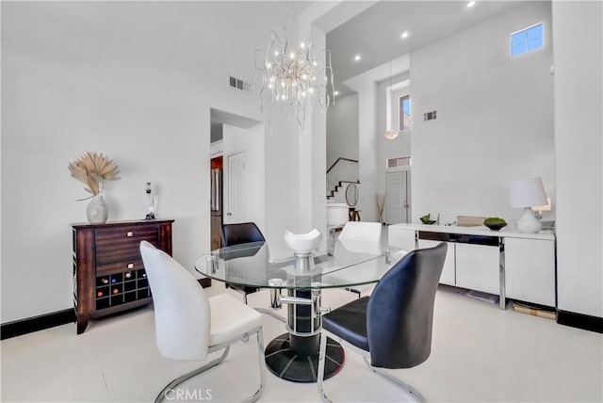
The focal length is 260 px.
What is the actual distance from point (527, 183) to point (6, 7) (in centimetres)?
525

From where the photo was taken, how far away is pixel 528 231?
9.34 feet

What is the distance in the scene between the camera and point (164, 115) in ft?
10.6

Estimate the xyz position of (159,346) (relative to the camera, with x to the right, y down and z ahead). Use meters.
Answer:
(-0.73, 0.75, 1.36)

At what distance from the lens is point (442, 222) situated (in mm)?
6719

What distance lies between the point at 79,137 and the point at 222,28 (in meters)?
2.45

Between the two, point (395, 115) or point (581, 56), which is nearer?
point (581, 56)

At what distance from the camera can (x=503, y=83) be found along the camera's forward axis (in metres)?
5.87

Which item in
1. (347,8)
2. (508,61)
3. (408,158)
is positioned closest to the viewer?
(347,8)

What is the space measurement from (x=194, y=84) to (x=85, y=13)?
46.6 inches

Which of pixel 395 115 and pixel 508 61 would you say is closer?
pixel 508 61

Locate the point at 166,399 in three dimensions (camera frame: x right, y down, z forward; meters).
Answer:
(-0.80, 1.17, 1.56)

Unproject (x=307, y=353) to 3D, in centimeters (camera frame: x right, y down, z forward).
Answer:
(4, 111, 192)

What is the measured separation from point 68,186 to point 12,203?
1.32 feet

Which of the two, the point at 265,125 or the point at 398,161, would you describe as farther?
the point at 398,161

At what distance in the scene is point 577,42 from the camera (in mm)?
2467

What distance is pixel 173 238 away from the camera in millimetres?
3342

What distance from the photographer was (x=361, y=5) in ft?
13.7

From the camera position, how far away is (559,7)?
2533 millimetres

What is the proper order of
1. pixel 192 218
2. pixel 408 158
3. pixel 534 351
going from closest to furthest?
pixel 534 351
pixel 192 218
pixel 408 158

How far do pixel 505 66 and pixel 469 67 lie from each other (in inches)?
28.0

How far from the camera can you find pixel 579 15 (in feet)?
8.01

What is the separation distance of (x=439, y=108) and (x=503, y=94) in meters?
1.33
